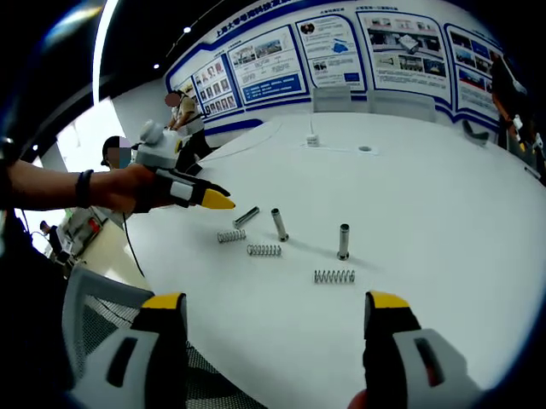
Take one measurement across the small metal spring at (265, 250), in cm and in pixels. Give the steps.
Physical span: about 5.3 cm
Edge pixels: (247, 250), (281, 250)
Span in the image = 281 - 247 = 34 px
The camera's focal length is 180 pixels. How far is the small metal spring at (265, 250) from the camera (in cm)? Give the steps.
Depth = focal length * physical span / span in the image = 180 * 5.3 / 34 = 28.1 cm
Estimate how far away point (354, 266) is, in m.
0.215
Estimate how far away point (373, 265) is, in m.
0.207
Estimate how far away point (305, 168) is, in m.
0.451
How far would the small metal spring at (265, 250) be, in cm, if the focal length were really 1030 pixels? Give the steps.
Depth = focal length * physical span / span in the image = 1030 * 5.3 / 34 = 160.6 cm
